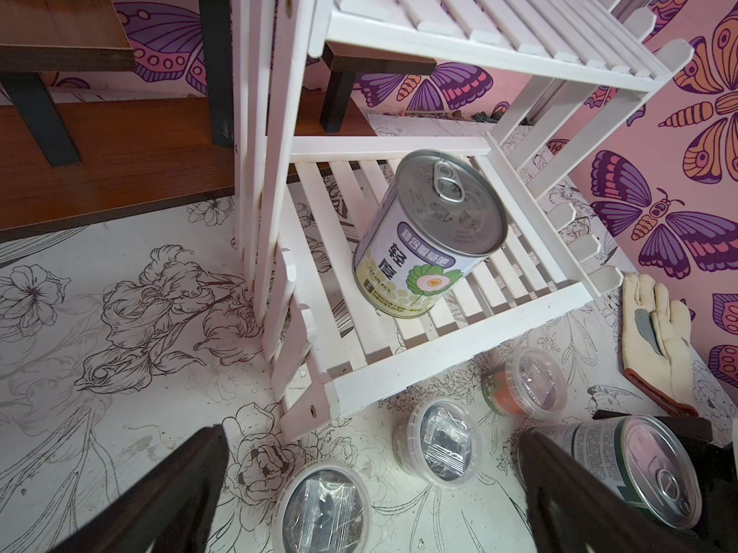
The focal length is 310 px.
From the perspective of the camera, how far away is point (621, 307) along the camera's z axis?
0.539 m

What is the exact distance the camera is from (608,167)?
669 mm

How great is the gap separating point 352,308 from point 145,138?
0.329m

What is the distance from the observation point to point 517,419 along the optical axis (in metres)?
0.373

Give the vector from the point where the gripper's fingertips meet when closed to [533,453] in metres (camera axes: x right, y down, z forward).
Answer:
(0.046, -0.001, -0.007)

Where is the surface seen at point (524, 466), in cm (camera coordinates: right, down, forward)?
(4.8, 5.5, 9.5)

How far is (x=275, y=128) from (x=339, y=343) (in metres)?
0.123

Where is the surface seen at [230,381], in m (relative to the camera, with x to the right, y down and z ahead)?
(-0.127, 0.091, 0.291)

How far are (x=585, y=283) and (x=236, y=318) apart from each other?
13.64 inches

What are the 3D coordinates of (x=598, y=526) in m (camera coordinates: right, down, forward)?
(0.048, 0.049, 0.065)

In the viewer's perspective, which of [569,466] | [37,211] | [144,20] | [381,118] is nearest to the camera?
[569,466]

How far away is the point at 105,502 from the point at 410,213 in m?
0.289

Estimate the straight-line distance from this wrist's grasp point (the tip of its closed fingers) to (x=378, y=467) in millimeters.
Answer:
238

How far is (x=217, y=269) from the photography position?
13.14 inches

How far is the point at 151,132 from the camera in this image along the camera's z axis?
0.363 m

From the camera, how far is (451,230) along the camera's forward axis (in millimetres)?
169

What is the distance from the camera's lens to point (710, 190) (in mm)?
546

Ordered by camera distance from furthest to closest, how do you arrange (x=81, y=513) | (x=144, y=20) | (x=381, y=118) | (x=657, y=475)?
(x=381, y=118) > (x=144, y=20) > (x=657, y=475) > (x=81, y=513)

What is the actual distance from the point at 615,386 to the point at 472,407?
0.846 ft

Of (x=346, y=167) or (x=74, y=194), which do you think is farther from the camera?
(x=74, y=194)

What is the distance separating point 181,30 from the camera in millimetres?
386

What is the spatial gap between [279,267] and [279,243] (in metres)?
0.041

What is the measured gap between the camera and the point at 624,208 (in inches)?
25.91

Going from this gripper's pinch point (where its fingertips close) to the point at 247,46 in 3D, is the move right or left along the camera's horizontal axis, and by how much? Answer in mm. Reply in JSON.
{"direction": "left", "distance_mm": 68}

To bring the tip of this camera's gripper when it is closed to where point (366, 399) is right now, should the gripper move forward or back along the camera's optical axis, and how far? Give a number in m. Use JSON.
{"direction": "forward", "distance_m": 0.087}

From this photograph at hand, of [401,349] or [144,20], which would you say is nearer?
[401,349]

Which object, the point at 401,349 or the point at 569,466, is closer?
the point at 569,466
